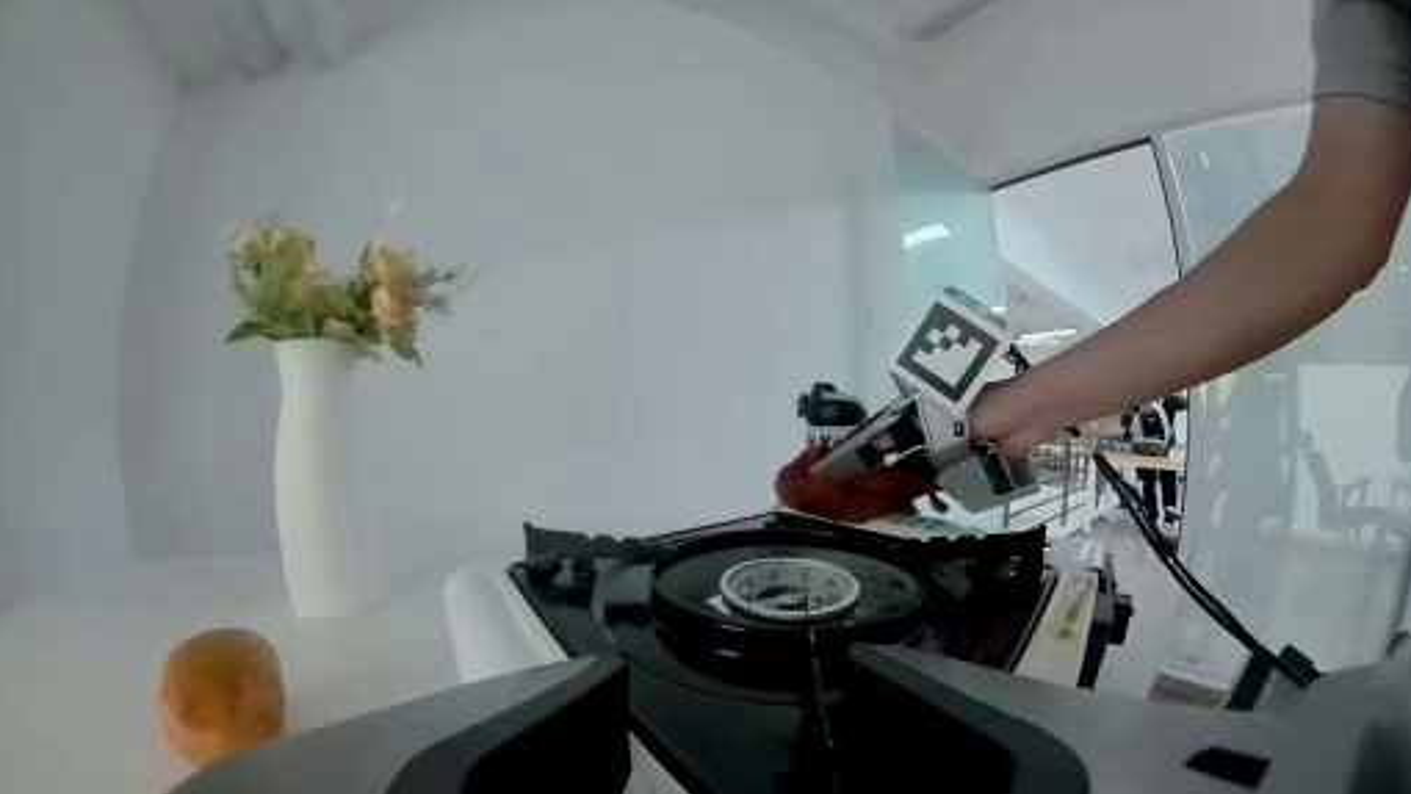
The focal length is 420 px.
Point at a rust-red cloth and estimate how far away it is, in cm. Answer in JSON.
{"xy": [889, 491], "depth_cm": 32.6}
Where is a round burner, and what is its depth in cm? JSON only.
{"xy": [764, 590], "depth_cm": 20.6}
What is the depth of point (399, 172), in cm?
74.9
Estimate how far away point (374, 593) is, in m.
0.301
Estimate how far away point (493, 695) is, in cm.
6.5
